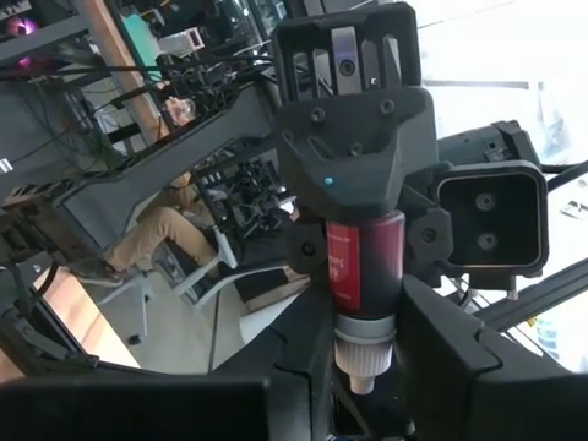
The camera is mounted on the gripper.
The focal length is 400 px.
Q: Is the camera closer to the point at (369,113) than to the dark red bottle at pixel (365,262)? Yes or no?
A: No
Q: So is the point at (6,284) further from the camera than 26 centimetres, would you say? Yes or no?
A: Yes
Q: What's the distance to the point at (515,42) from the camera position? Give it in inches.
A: About 126.6 inches
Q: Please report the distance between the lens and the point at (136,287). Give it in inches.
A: About 114.8 inches
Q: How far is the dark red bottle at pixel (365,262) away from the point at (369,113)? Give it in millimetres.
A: About 74 millimetres
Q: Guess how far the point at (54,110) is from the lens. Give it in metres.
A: About 2.185 metres
